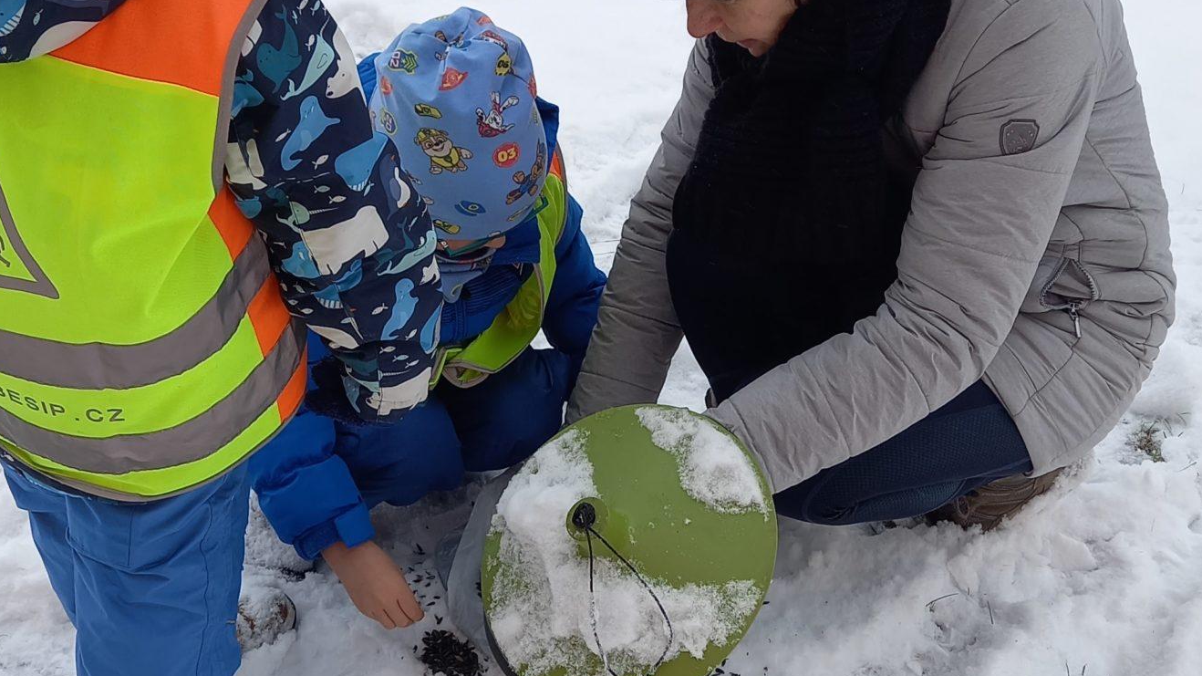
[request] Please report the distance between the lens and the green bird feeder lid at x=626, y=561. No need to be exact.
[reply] around 59 in
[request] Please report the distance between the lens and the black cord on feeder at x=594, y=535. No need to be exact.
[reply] around 59 in
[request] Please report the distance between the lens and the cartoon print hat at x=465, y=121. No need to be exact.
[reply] around 64 in
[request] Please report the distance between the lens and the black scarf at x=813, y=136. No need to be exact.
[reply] around 63 in
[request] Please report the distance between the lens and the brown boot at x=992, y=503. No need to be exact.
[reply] around 72 in
